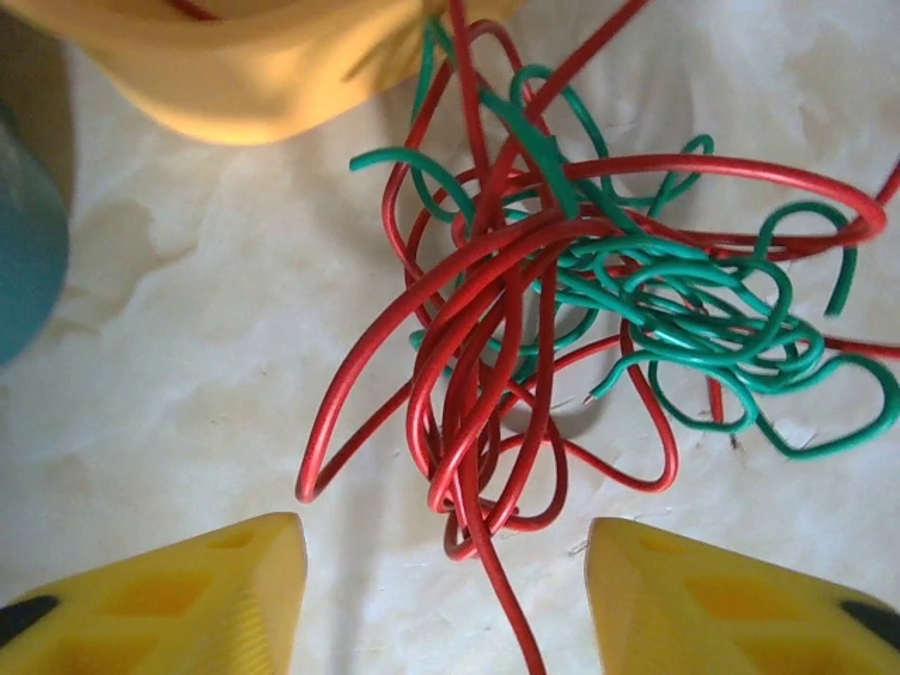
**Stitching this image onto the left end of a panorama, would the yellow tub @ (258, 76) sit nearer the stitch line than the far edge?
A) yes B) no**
B

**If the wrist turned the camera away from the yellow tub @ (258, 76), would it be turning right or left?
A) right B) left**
A

